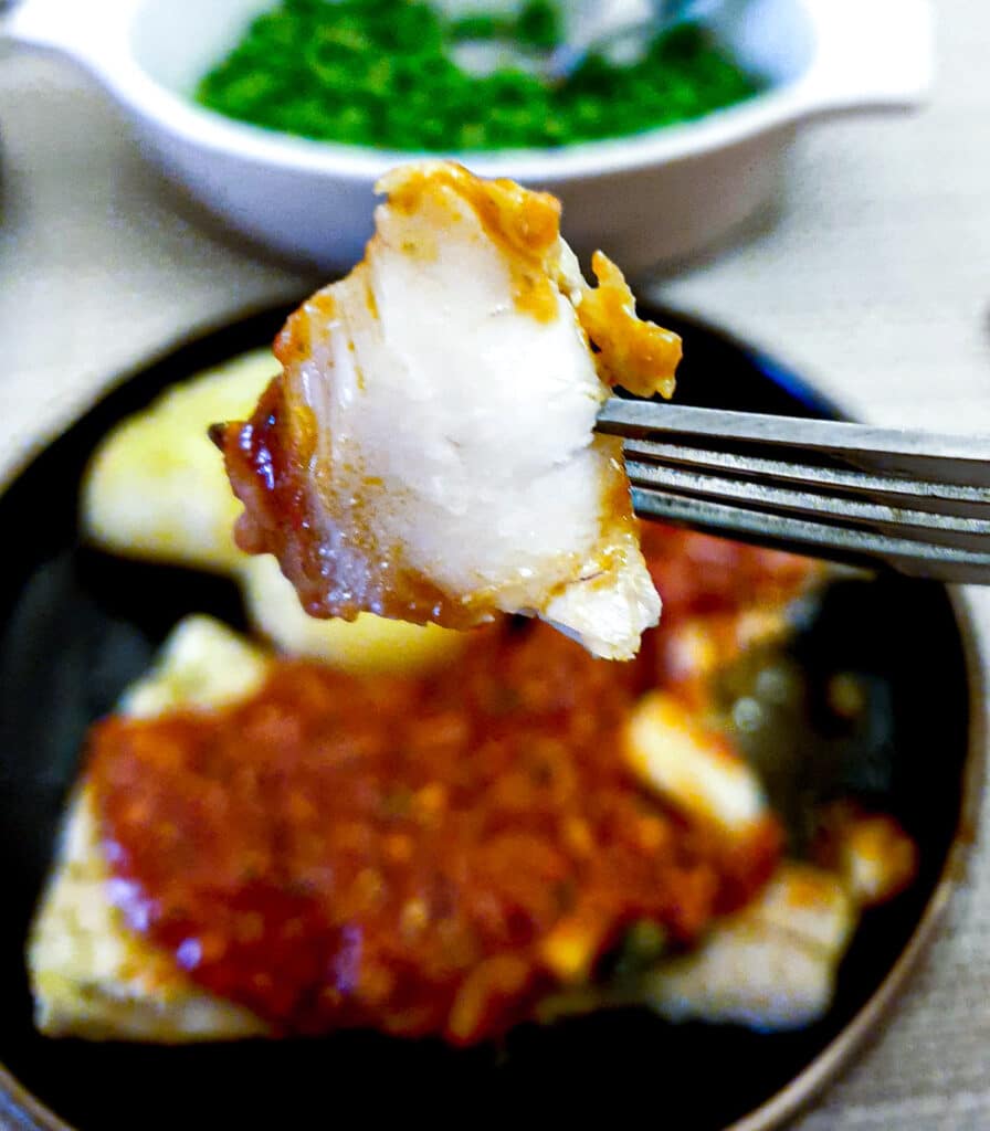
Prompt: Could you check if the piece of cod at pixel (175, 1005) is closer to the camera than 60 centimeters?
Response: Yep

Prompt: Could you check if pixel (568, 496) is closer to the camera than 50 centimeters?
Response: Yep

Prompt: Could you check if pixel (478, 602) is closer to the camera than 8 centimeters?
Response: Nope

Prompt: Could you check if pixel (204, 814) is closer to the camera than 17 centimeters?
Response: Nope

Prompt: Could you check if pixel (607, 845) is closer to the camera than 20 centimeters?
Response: Nope

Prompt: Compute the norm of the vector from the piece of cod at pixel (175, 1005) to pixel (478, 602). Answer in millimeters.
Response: 104

